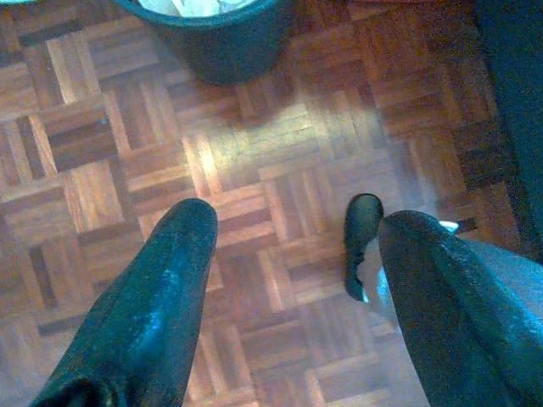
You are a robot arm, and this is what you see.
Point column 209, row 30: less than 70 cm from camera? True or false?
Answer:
True
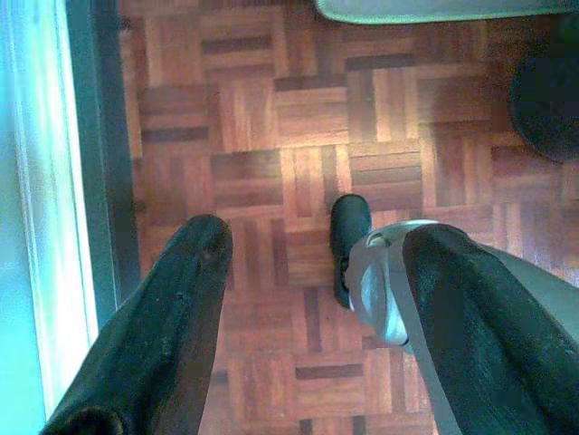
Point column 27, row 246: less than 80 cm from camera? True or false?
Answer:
True
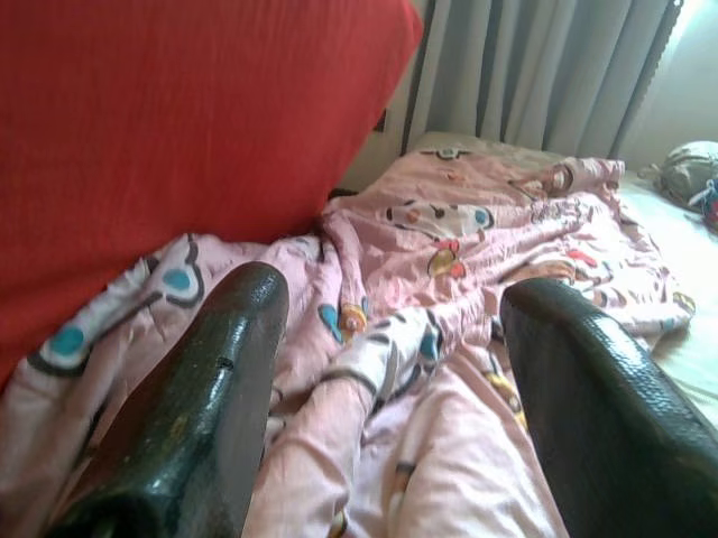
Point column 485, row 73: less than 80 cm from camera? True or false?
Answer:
False
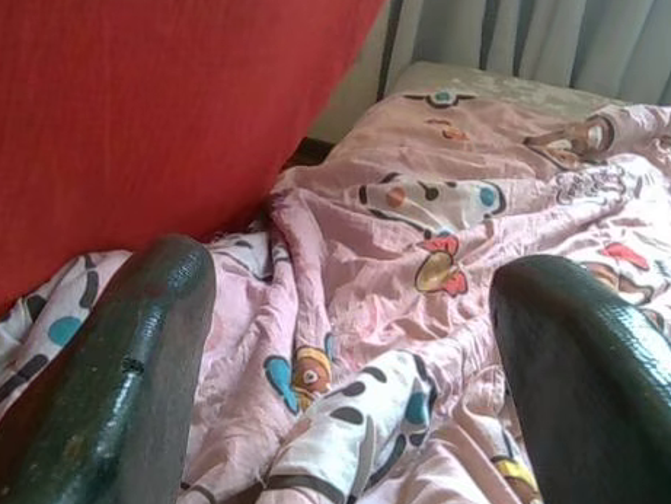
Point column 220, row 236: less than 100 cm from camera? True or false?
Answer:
True
